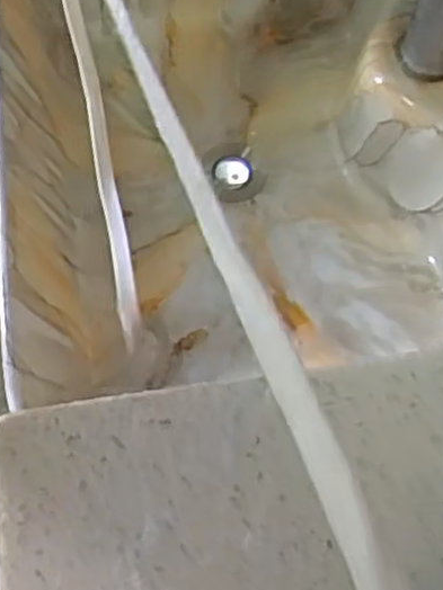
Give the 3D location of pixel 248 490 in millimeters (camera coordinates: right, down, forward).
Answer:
(11, 87, 374)

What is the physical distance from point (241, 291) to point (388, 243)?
475 millimetres

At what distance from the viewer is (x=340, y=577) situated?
362 millimetres

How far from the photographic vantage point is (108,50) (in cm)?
73.4

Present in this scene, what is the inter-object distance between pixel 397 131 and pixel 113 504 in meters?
0.366

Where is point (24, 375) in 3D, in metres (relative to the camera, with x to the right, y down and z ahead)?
(-0.125, 0.050, 0.498)

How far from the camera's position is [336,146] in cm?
67.0

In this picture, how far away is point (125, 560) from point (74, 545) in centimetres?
2.3

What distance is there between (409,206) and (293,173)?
0.337 feet

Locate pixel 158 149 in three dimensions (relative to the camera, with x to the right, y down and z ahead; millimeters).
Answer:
(-56, -129, 687)

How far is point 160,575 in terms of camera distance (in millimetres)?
359

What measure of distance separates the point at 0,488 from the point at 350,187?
403mm

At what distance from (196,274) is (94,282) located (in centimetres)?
8.4

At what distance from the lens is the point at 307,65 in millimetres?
715

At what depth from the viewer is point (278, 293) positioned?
61.8 cm

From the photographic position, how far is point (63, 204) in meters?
0.623

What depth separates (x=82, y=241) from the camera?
632 millimetres

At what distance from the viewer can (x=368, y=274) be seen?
2.083ft
